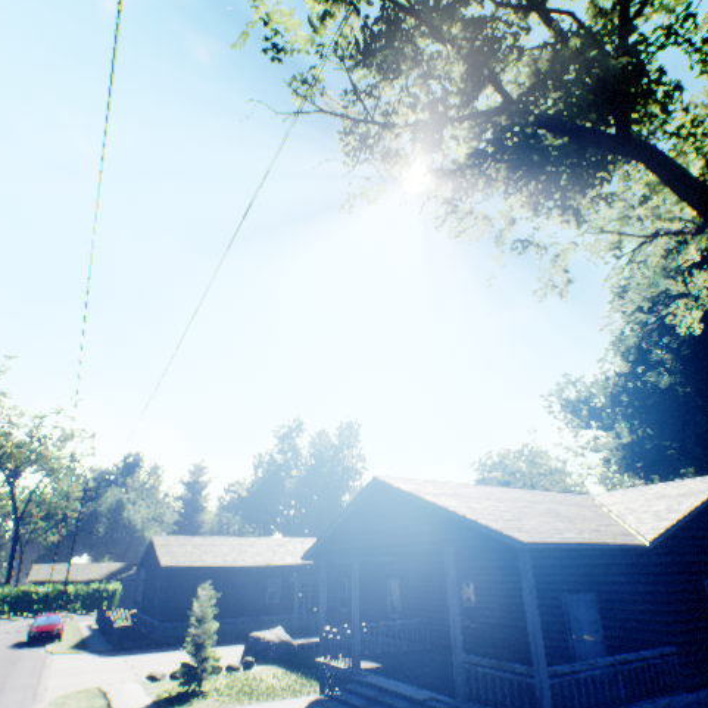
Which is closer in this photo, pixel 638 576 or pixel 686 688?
pixel 686 688

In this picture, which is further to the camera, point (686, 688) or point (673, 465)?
point (673, 465)

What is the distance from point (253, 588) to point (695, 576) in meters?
28.9

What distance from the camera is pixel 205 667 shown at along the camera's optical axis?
17.0 m

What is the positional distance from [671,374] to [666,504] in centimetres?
1756

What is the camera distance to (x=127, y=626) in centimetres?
3900

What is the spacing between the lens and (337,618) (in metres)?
25.4

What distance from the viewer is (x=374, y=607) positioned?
22692 mm

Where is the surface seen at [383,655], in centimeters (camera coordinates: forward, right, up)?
(1729, 113, -1143)

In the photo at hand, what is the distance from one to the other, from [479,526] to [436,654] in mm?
9978

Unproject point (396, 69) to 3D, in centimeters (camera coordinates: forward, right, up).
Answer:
(1119, 101, 655)

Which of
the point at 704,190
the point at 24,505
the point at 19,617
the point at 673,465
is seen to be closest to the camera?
the point at 704,190

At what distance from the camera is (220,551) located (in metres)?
34.9

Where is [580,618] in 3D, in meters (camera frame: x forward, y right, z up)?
(13.74, 6.83, -8.02)

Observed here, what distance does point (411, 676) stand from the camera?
1386cm

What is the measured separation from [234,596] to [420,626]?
1823 cm

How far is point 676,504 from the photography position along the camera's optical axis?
13.8 metres

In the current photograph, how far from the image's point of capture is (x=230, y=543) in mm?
37048

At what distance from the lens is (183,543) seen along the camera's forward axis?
35351 mm

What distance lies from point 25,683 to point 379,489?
16942mm

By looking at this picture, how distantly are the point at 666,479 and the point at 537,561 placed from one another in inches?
877

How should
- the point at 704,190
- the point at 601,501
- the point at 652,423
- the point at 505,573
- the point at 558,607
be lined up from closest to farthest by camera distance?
1. the point at 704,190
2. the point at 558,607
3. the point at 505,573
4. the point at 601,501
5. the point at 652,423

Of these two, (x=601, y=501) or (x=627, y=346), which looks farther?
(x=627, y=346)
